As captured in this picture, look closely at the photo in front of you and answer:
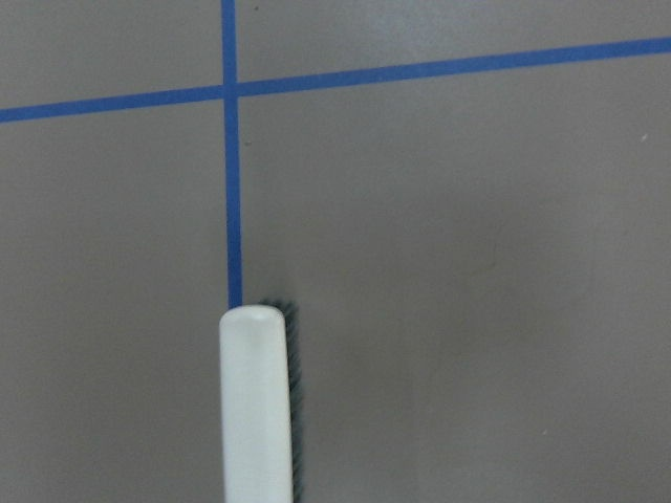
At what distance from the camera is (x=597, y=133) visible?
308 millimetres

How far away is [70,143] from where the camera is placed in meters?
0.352

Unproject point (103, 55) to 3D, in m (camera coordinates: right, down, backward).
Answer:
(-0.170, -0.142, -0.353)

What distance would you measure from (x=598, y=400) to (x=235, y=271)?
0.813ft

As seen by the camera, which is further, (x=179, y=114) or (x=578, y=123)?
(x=179, y=114)

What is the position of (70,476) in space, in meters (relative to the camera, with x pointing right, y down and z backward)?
(-0.188, 0.160, -0.342)

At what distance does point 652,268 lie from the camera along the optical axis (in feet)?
0.988

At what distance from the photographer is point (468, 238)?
315 millimetres

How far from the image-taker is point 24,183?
1.167ft

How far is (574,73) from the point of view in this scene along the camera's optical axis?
31.1cm

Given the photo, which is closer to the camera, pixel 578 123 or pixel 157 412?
pixel 578 123

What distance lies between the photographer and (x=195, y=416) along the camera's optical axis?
33.3cm

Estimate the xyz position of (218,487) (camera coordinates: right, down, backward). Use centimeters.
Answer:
(-8.0, 16.2, -32.9)

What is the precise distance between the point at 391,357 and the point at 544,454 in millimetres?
112

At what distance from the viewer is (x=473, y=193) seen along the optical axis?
1.036ft

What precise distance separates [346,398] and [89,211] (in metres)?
0.225

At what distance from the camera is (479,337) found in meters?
0.312

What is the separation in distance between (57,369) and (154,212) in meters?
0.133

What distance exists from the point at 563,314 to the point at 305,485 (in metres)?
0.201

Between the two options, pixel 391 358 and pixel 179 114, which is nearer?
pixel 391 358

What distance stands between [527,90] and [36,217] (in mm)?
355
